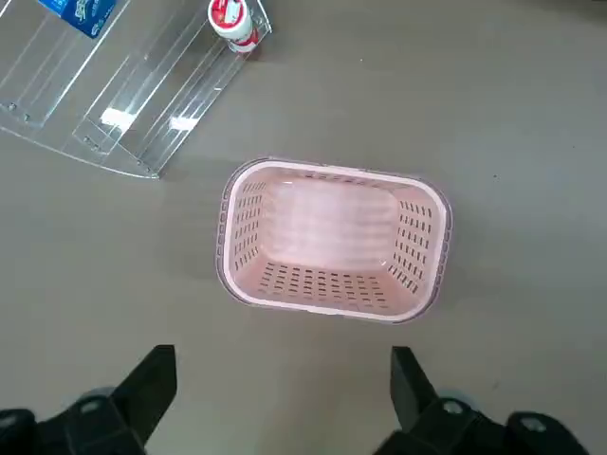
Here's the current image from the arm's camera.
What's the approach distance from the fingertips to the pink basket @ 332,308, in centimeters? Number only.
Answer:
33.8
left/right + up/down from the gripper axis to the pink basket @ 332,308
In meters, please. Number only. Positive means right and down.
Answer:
[0.040, 0.096]
